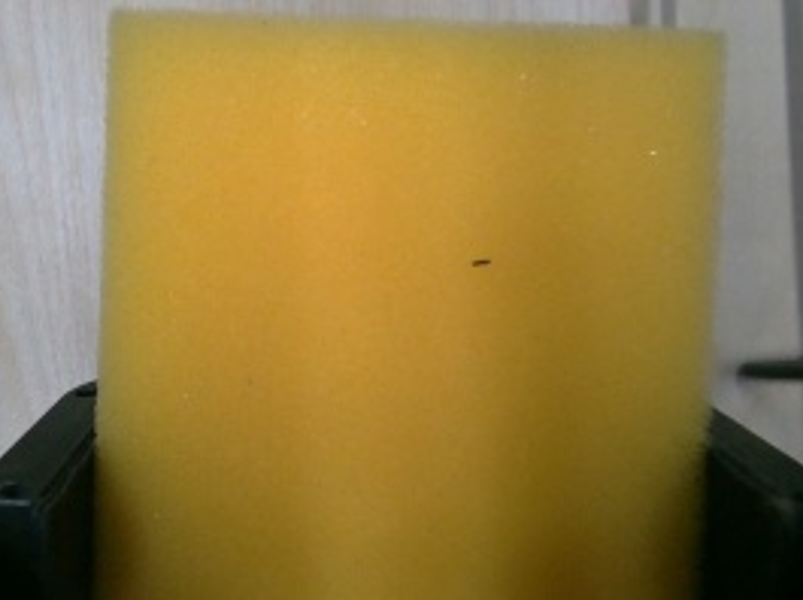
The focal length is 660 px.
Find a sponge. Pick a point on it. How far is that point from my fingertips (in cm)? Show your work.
Where the fingertips would meet: at (359, 413), depth ≈ 11.2 cm
Sponge: at (410, 377), depth ≈ 7.4 cm
Forward = object depth − fingertip depth = 7.4 − 11.2 = -3.8 cm
Right of the fingertips ≈ 0.3 cm
Down from the fingertips ≈ -0.7 cm
Distance = √(forward² + right² + down²) = √((-3.8)² + 0.3² + (-0.7)²) = 3.9 cm
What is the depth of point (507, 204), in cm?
7.2
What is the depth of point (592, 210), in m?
0.07
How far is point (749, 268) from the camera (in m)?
0.15
